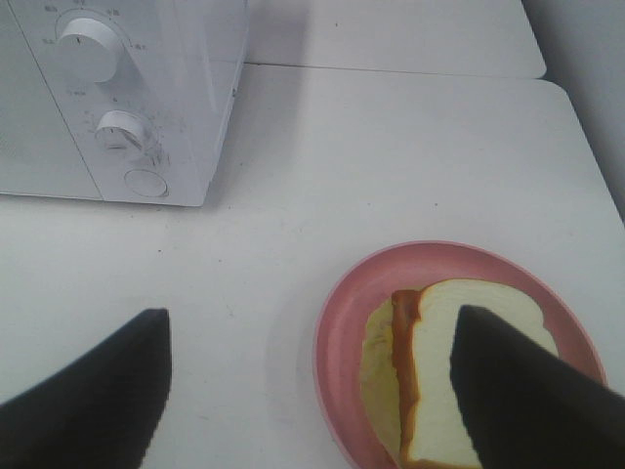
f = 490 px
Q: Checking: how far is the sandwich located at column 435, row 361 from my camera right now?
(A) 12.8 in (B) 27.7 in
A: A
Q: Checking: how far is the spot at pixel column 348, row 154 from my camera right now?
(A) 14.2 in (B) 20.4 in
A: B
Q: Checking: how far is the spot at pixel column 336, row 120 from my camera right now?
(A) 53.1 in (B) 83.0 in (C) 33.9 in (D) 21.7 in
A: D
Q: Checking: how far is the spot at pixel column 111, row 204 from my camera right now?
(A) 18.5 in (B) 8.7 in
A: A
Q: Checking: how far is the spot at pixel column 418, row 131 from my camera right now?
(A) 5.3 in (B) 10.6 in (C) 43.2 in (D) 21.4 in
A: D
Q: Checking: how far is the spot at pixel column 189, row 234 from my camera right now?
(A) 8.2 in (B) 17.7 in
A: B
